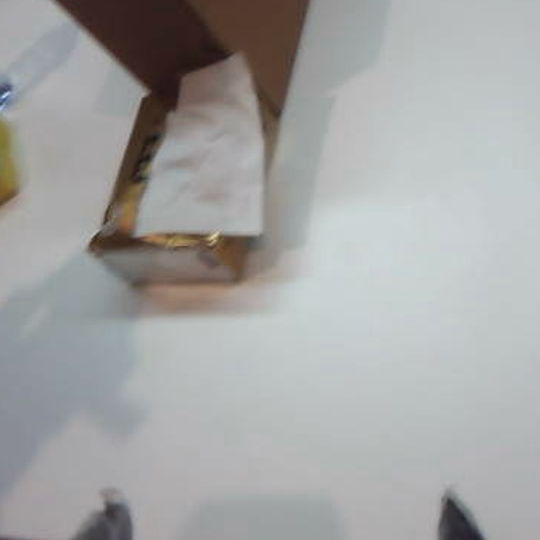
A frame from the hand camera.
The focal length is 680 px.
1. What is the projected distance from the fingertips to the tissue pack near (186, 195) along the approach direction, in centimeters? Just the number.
34.5
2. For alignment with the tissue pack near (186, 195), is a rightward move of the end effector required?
no
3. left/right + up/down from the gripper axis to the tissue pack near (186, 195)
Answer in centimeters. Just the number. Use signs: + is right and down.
[-11.0, 13.5]
